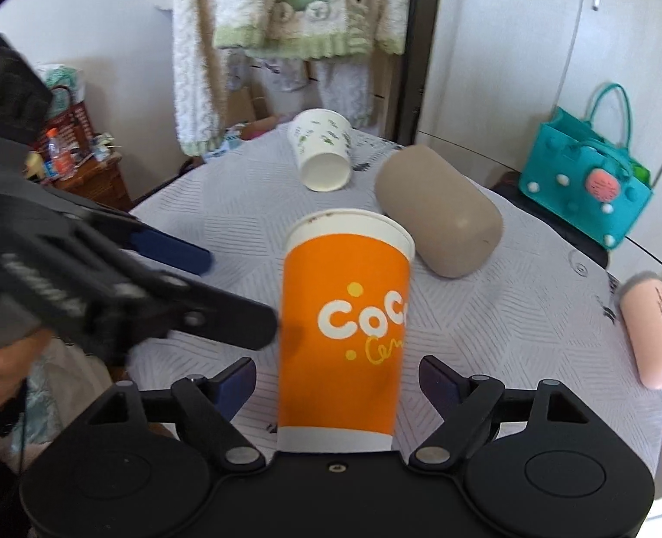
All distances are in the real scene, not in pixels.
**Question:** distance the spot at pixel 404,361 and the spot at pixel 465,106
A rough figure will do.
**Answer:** Approx. 81 centimeters

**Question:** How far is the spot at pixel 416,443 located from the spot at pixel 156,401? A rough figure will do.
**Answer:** Approx. 16 centimeters

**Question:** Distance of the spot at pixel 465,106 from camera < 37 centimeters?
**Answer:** No

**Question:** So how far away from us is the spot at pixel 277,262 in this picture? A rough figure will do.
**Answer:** Approx. 27 centimeters

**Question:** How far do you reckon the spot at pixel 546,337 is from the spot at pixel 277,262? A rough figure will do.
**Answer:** Approx. 24 centimeters

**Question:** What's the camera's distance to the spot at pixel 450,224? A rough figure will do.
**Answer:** Approx. 23 centimeters

